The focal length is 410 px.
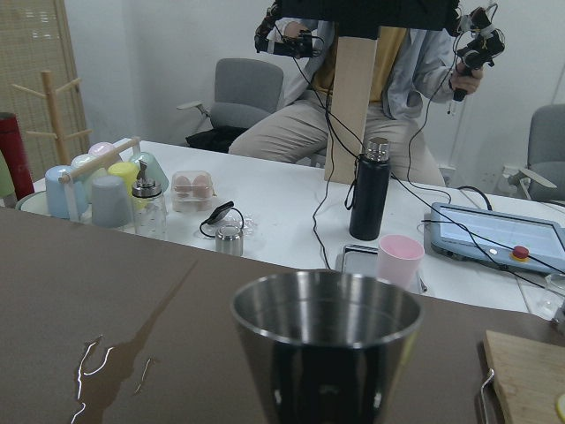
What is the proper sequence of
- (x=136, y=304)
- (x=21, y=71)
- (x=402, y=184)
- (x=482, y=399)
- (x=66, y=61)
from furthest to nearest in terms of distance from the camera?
(x=66, y=61) → (x=21, y=71) → (x=402, y=184) → (x=136, y=304) → (x=482, y=399)

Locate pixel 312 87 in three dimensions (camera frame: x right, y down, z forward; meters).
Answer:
(0.114, -0.482, 1.567)

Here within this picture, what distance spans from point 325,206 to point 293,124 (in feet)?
1.605

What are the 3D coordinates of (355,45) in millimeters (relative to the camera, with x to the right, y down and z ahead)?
(184, -429, 1044)

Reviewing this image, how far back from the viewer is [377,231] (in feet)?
3.080

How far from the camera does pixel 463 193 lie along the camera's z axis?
1200mm

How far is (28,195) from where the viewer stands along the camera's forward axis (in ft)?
2.966

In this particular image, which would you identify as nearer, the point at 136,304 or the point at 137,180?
the point at 136,304

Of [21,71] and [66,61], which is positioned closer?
[21,71]

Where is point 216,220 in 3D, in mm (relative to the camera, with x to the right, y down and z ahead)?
(-151, 14, 936)

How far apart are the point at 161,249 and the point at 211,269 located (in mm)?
101

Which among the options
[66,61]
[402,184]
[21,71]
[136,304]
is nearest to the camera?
[136,304]

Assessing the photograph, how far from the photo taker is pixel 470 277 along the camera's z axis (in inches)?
33.04

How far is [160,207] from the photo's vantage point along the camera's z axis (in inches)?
29.70

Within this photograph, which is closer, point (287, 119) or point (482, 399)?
point (482, 399)

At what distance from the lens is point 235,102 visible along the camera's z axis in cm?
240.9

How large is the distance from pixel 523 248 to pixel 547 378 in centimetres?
44.7

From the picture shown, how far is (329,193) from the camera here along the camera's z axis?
1.152m

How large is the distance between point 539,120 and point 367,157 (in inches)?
53.46

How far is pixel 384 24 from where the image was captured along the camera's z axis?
1.005m

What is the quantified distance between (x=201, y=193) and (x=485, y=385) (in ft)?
2.415

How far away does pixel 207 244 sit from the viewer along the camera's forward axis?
2.900ft

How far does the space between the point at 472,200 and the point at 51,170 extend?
3.435 feet
